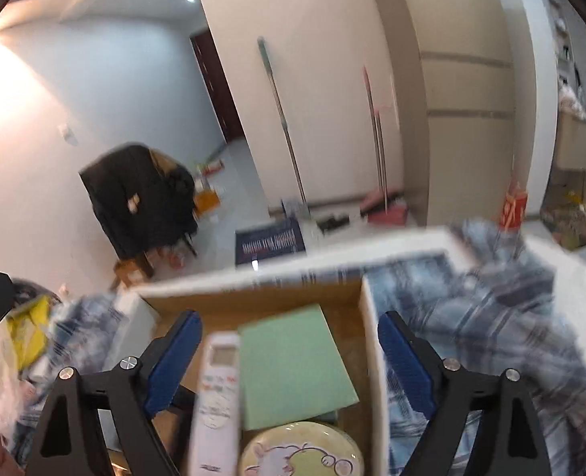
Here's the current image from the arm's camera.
Based on this photo, what's the distance between pixel <444, 343> and the cardboard box at <373, 362>? Measure in meters. Roughly is fine.
Answer:
0.07 m or so.
Looking at this photo, is the cardboard box at <373, 362> or pixel <157, 299> farther from where the picture was taken?
Answer:
Pixel <157, 299> is deeper.
Distance of pixel <444, 343> from the lens? Measure in meters. Roughly is fine.
Answer:
Approximately 0.16 m.
Depth estimate for pixel <284, 65>, please. Measure in meters. Roughly is fine.
Answer:
Maybe 1.13 m.
Determine whether pixel <150, 193> is positioned at a distance of less than 0.8 m from the camera. (Y/N)
Answer:
N
Compare the depth of pixel <318, 402> and pixel <366, 289>. Which is farther?
Answer:
Probably pixel <366, 289>.
